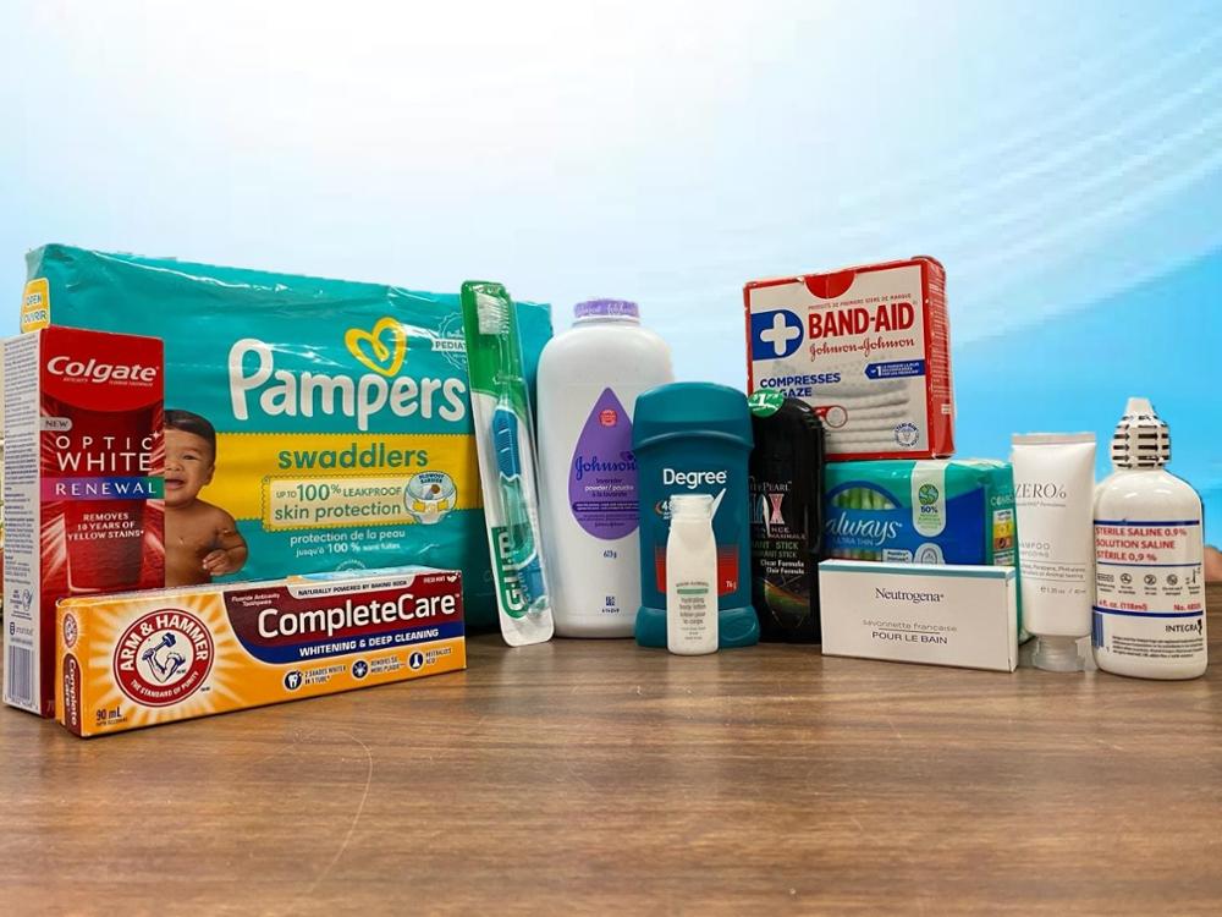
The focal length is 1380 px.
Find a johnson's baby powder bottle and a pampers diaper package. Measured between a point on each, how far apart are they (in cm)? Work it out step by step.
Johnson's baby powder bottle: at (594, 464), depth ≈ 84.3 cm
Pampers diaper package: at (297, 413), depth ≈ 79.6 cm
Difference across the image ≈ 17.3 cm
Depth difference = 84.3 − 79.6 = 4.7 cm
Total distance = √(difference across the image² + depth difference²) = √(17.3² + 4.7²) = 17.9 cm
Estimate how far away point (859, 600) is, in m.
0.75
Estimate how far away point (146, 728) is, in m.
0.63
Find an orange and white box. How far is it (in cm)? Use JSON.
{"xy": [249, 644], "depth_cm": 66.2}
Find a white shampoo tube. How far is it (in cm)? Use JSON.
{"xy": [1055, 541], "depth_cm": 71.6}
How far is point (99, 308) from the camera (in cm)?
72.7
